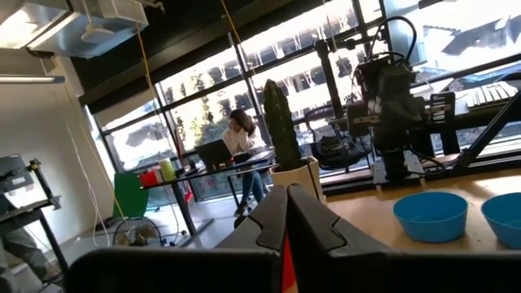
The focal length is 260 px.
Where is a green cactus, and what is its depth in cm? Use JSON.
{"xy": [279, 121], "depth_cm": 68.0}
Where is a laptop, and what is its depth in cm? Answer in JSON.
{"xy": [214, 153], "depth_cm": 255.9}
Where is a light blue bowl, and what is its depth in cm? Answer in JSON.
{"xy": [429, 212], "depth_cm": 50.8}
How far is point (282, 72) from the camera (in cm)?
333.1
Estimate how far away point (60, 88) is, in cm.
388.5
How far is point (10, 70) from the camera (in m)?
3.394
